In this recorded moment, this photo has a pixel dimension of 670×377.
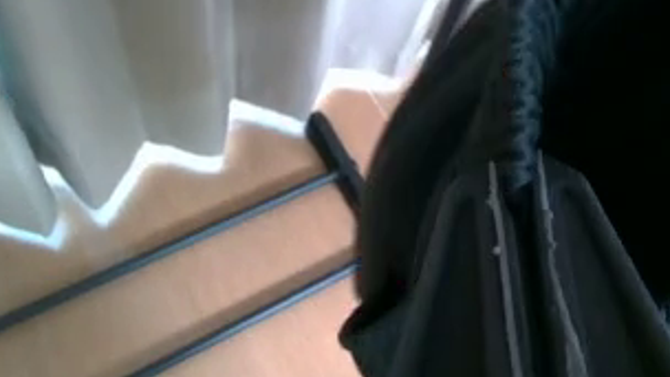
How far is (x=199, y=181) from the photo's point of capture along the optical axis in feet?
4.19

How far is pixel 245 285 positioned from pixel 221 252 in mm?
69

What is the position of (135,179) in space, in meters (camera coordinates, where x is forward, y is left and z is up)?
(1.262, 0.320, 0.014)

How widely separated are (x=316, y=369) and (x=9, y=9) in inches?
26.28

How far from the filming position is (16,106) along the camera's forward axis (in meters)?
0.92

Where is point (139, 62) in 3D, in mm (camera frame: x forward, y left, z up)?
(1041, 256, 169)

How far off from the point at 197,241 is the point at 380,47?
0.46m

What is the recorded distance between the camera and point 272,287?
1.21 metres

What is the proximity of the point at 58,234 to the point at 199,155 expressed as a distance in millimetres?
246

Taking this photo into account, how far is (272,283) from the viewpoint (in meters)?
1.21

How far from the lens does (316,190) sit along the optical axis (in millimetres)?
1294

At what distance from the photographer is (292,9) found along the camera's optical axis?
1.06 m

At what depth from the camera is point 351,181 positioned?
127.6cm

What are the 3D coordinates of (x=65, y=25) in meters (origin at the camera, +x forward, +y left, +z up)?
(0.836, 0.281, 0.174)

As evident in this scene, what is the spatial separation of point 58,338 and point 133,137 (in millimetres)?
318

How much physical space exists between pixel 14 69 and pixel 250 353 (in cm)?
54.0

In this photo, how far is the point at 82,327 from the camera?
1147 millimetres

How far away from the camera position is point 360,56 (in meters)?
1.32
